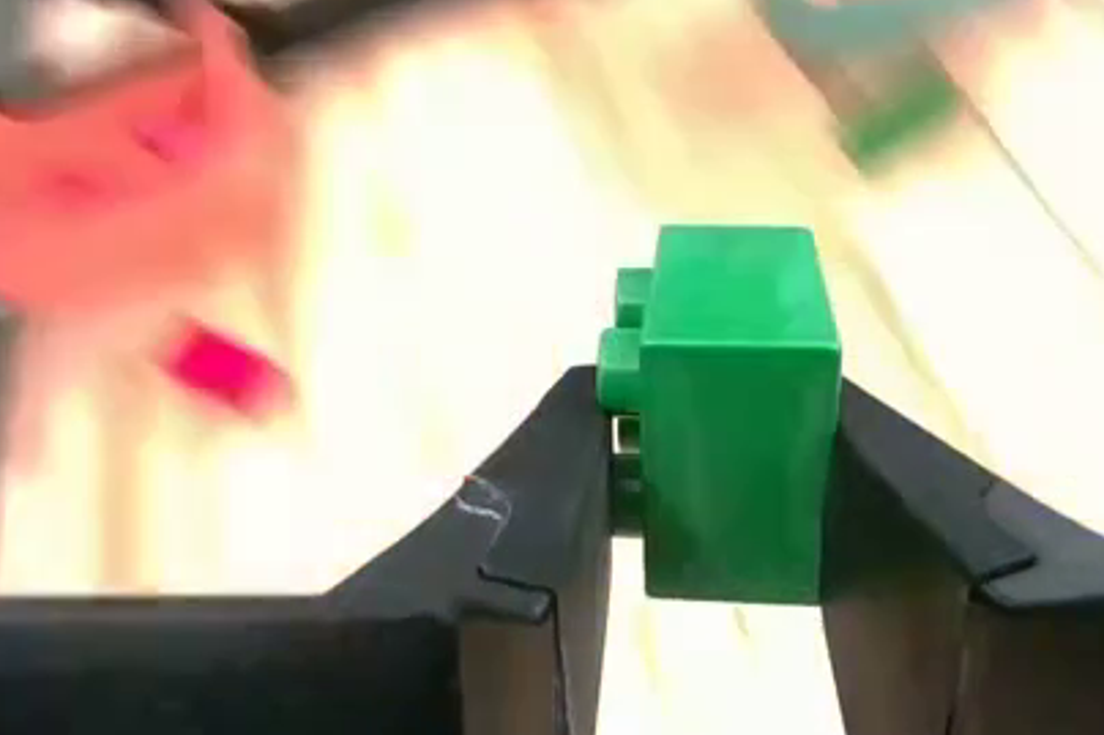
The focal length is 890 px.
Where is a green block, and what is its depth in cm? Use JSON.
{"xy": [733, 411], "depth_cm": 8.7}
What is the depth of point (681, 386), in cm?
8.7
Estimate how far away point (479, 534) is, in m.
0.066
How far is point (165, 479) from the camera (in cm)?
47.2
